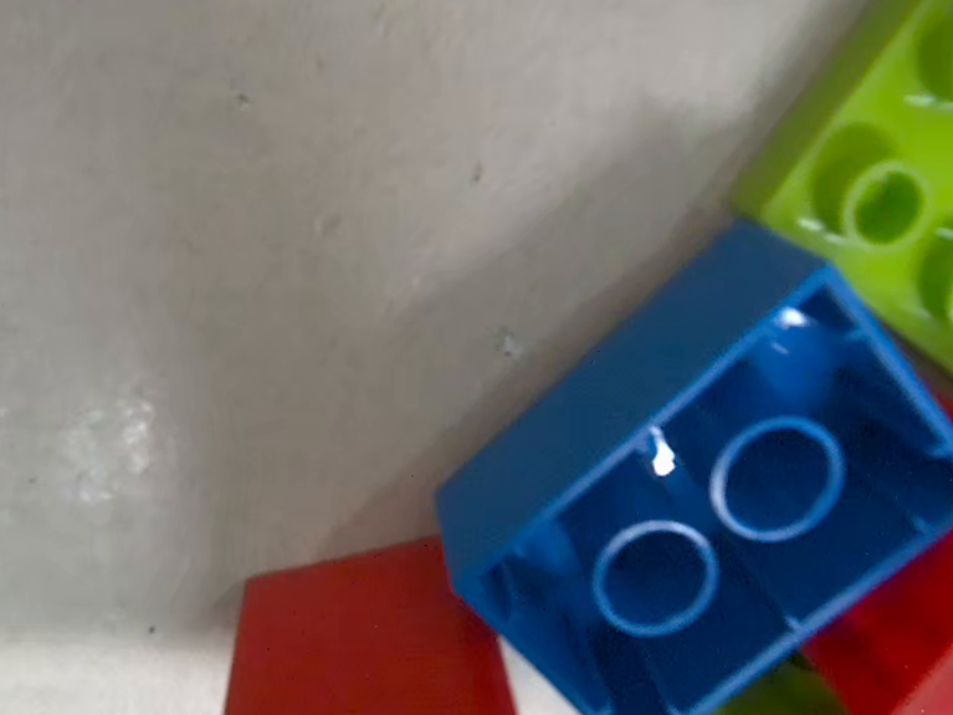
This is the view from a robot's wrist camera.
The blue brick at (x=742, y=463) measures 4.8 cm across.
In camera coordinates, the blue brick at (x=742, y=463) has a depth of 9.1 cm.
